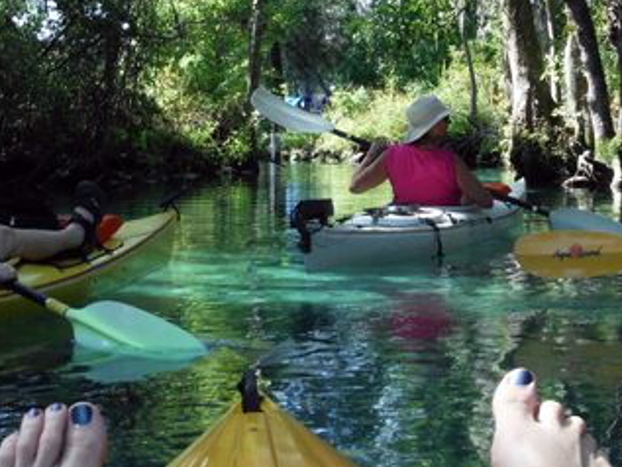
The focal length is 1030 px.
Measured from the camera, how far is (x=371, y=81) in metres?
38.4

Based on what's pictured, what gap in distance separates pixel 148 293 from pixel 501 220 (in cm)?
342

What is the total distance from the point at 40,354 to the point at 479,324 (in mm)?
2459

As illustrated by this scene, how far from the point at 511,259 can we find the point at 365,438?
5.03m

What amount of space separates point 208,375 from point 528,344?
1.73 m

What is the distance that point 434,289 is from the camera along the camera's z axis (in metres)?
7.29

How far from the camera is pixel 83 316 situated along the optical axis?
17.2ft

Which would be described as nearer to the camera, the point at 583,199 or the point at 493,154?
the point at 583,199

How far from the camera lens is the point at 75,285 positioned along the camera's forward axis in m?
6.66

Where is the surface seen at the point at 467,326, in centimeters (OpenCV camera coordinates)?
(92, 54, 599)

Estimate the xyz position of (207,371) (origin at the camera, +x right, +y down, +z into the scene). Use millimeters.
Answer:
(-491, 657, 4992)

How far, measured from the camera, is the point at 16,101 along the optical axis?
52.7 ft

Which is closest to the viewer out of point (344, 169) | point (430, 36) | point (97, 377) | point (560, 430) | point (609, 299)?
point (560, 430)

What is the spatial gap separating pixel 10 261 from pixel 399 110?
75.0 ft

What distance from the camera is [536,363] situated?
499 centimetres

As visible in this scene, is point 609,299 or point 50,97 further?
point 50,97

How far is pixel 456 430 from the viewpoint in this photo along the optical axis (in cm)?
392

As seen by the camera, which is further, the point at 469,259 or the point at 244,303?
the point at 469,259

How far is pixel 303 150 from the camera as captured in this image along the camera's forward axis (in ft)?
107

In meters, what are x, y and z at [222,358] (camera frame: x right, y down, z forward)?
(-0.44, 0.63, 5.30)

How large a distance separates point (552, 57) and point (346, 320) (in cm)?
1310

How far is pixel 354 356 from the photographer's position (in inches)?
208

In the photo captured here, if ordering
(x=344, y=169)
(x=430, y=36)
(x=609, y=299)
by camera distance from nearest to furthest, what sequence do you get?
1. (x=609, y=299)
2. (x=430, y=36)
3. (x=344, y=169)
